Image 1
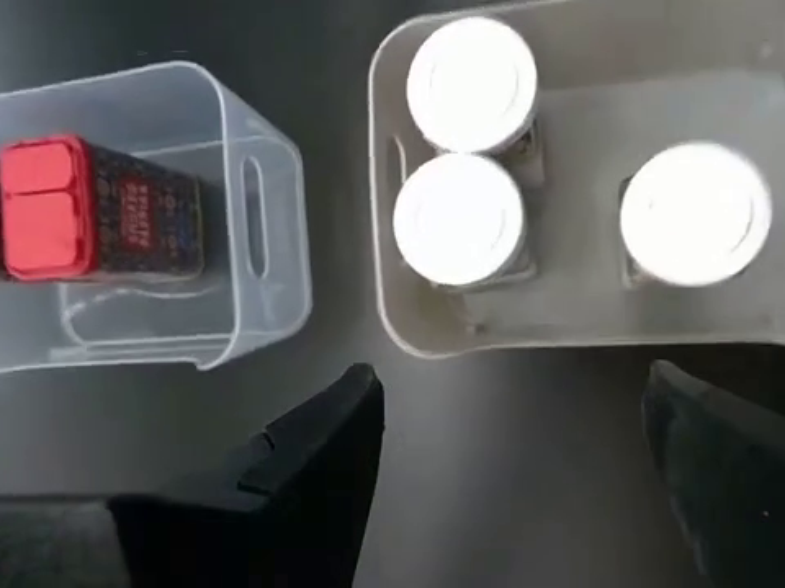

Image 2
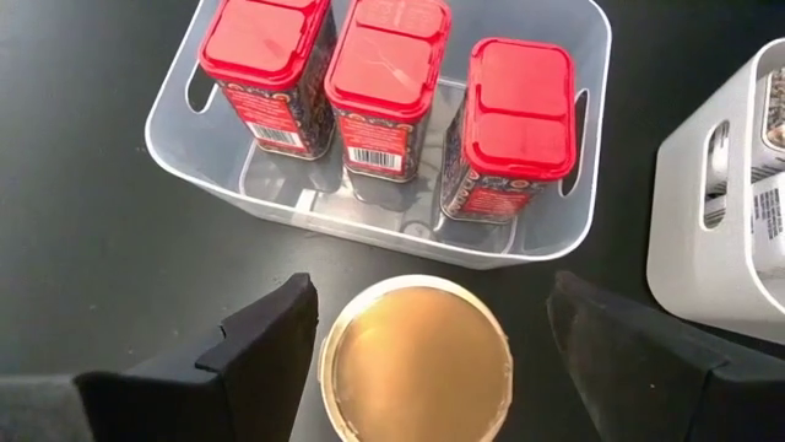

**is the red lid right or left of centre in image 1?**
left

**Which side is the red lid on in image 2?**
right

